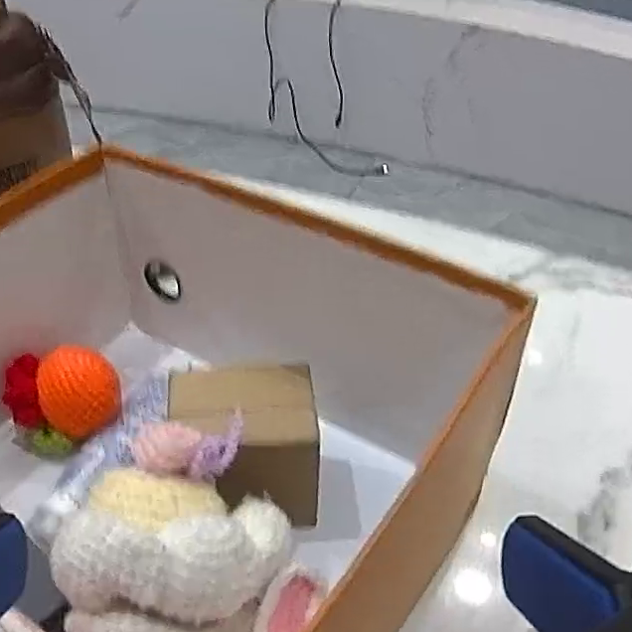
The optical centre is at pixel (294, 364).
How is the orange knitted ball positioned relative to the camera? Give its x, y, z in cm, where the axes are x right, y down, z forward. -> (-8.7, 1.8, 32.6)
